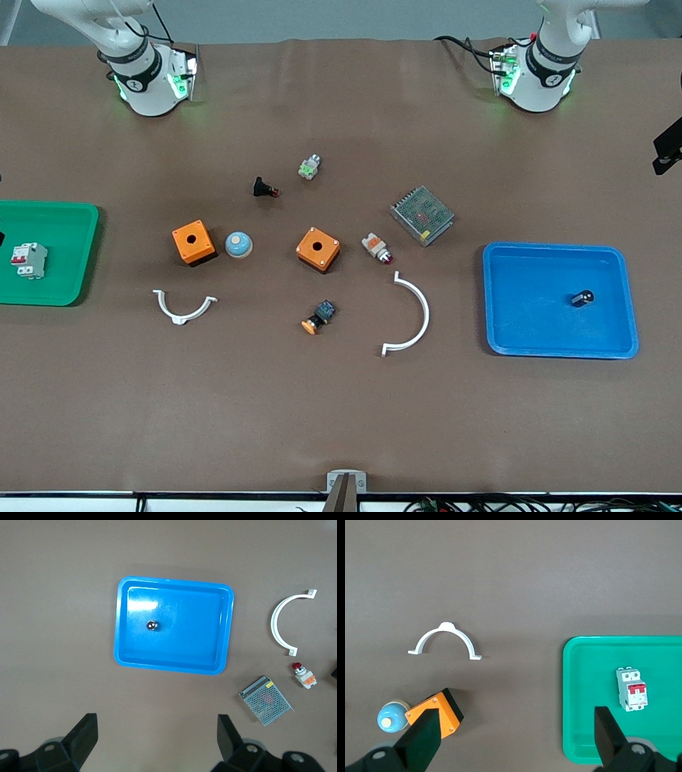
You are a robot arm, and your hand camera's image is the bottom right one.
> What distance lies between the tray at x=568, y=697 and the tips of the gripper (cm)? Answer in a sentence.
From the end effector fingertips to the tray at x=568, y=697 it is 38.5 cm.
